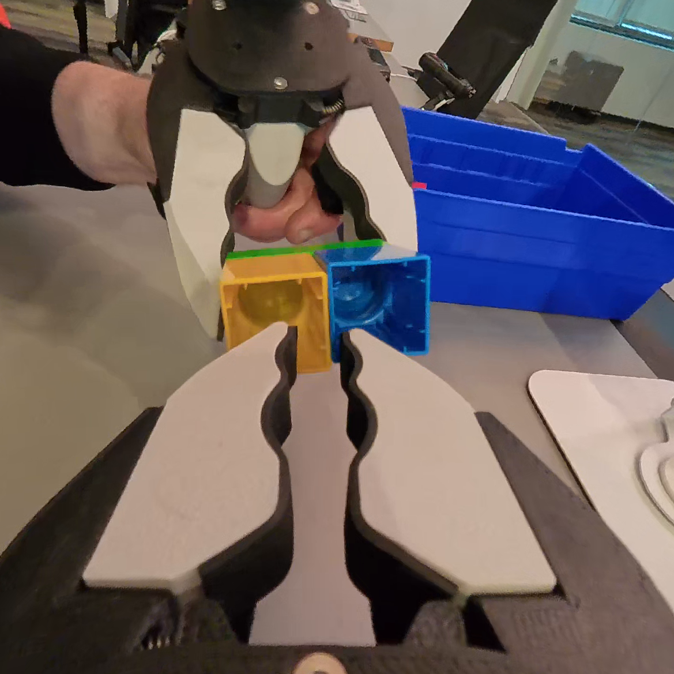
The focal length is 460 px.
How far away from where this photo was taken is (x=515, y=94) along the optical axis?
196.86 inches

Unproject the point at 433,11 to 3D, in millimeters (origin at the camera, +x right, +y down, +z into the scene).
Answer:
(922, -3113, 4673)

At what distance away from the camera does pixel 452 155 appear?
532 millimetres

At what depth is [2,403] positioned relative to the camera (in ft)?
0.792

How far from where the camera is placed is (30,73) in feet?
0.937

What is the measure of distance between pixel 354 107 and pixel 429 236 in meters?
0.168

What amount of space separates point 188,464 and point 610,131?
6.018 meters

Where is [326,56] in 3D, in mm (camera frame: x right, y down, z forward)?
(-5, -120, 205)

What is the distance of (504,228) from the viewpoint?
363 millimetres

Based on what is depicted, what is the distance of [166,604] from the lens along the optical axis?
60 mm

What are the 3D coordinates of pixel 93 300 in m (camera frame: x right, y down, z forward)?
(-0.169, -0.025, 0.318)

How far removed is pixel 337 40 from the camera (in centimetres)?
20.9

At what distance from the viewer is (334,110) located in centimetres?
21.1

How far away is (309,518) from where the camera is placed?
234mm
